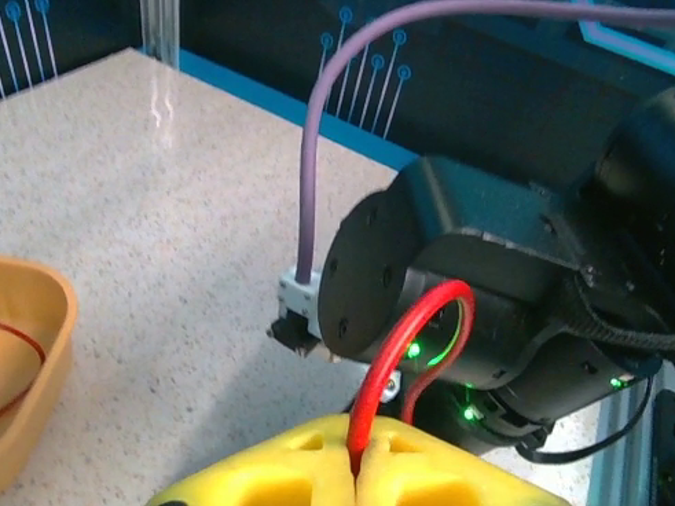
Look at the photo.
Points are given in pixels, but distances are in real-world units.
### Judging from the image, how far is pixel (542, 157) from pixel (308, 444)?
about 62.9 cm

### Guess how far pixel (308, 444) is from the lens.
about 8.1 cm

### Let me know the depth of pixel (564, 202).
about 19.5 cm

